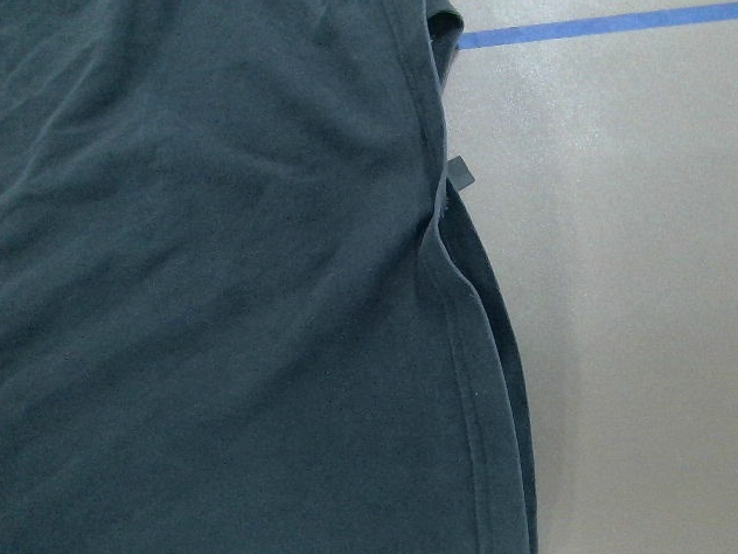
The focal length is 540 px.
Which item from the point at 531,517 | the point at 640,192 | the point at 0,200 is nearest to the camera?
the point at 531,517

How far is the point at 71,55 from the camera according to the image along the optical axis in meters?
0.316

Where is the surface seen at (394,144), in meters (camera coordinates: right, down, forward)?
(0.013, -0.066, 0.270)

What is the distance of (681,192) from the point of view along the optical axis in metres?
0.273

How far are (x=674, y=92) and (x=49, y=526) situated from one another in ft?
1.277

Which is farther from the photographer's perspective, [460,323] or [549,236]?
[549,236]

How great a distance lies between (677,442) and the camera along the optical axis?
0.821 feet

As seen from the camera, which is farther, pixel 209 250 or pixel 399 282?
pixel 209 250

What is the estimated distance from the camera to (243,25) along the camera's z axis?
30.4 centimetres

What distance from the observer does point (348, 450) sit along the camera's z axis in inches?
10.14

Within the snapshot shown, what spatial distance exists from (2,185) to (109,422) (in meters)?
0.154

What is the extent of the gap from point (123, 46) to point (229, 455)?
237mm

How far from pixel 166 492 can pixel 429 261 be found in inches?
6.68

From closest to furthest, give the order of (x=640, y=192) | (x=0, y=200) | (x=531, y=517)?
(x=531, y=517) → (x=640, y=192) → (x=0, y=200)

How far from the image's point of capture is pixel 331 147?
28.2 cm

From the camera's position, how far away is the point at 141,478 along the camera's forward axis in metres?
0.266

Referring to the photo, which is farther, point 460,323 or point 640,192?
point 640,192

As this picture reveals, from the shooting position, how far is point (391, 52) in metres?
0.276

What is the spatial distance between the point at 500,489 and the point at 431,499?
32 mm

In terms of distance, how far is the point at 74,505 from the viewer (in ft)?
0.881

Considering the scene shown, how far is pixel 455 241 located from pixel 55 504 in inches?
9.36

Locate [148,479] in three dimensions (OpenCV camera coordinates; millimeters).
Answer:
(-108, 99, 266)

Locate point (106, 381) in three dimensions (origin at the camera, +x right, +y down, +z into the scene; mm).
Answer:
(-134, 53, 277)
